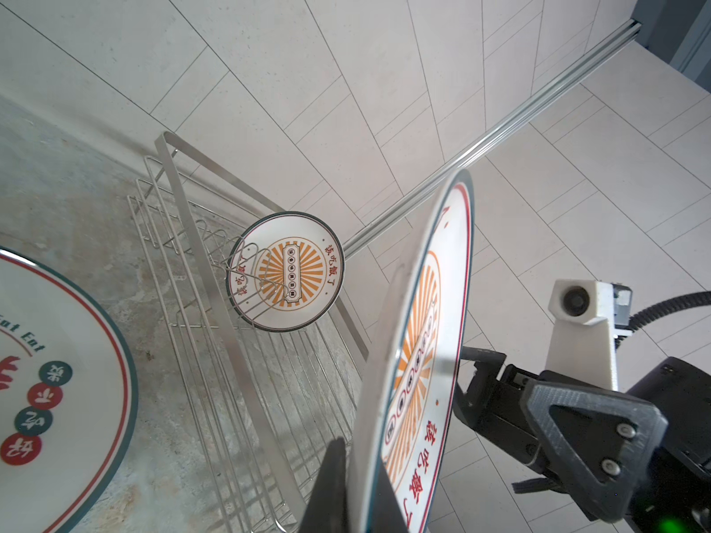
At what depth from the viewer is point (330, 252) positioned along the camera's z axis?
0.448 m

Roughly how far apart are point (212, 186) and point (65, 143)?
0.695ft

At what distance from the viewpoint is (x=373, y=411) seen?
65 mm

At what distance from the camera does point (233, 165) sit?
21.22 inches

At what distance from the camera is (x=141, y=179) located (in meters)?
0.438

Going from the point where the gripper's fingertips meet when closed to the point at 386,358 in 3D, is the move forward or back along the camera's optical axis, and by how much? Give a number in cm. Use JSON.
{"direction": "back", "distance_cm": 2.3}

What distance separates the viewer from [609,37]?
29.54 inches

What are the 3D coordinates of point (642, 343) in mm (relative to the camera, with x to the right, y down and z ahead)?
(576, 145, 609)

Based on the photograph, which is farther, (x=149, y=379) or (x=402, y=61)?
(x=402, y=61)

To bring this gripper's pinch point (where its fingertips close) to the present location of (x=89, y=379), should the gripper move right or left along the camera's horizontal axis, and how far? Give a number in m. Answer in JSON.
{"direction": "left", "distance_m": 0.197}

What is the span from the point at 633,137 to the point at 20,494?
41.87 inches

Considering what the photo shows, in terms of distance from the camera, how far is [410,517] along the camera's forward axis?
159 mm

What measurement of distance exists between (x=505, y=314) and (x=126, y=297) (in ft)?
2.388

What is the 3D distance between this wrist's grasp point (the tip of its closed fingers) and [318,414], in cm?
42.5

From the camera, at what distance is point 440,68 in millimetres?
596

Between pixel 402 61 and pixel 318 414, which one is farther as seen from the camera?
pixel 402 61

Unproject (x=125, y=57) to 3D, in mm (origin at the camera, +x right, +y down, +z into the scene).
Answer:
(-281, -237, 367)

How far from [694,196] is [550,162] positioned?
0.266m

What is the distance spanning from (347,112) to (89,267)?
1.517 ft

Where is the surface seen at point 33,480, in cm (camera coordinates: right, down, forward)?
(-18.7, 11.6, 15.9)

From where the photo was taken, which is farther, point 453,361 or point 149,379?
point 149,379

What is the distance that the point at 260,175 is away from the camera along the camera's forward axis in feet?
1.916

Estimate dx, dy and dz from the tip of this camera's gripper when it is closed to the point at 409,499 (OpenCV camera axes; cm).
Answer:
(3.5, 6.8, 7.2)

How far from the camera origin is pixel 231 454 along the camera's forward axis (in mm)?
300

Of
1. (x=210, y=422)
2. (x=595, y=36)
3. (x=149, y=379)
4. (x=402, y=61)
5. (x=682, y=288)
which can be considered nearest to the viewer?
(x=149, y=379)

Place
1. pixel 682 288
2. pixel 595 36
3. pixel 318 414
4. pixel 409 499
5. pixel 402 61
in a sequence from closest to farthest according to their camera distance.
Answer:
pixel 409 499, pixel 318 414, pixel 402 61, pixel 682 288, pixel 595 36

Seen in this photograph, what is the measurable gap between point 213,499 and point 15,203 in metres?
0.312
